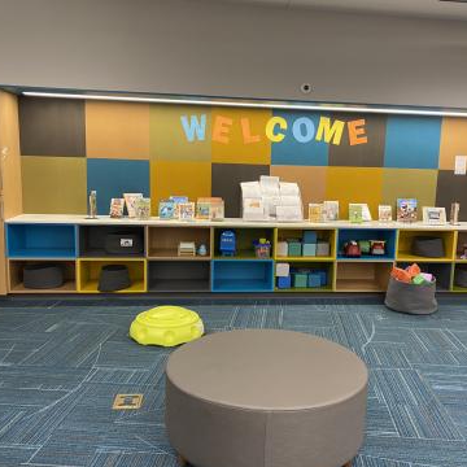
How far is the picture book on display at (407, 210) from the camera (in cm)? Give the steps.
Endpoints: (406, 198), (406, 222)
Physical size ~ 28.2 cm
Size in the image = 222 - 198 = 24 px
Focal length ~ 490 px
Distance = focal length * physical size / size in the image = 490 * 28.2 / 24 = 575.8 cm
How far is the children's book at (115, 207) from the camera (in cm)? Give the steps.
Endpoints: (116, 197), (116, 218)
Physical size ~ 21.8 cm
Size in the image = 218 - 197 = 21 px
Distance = focal length * physical size / size in the image = 490 * 21.8 / 21 = 508.7 cm
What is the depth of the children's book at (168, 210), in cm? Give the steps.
Endpoints: (167, 199), (167, 219)
Physical size ~ 21.7 cm
Size in the image = 219 - 199 = 20 px
Distance = focal length * physical size / size in the image = 490 * 21.7 / 20 = 531.6 cm
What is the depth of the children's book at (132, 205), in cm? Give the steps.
Endpoints: (132, 192), (132, 217)
Physical size ~ 27.4 cm
Size in the image = 217 - 192 = 25 px
Distance = focal length * physical size / size in the image = 490 * 27.4 / 25 = 537.0 cm
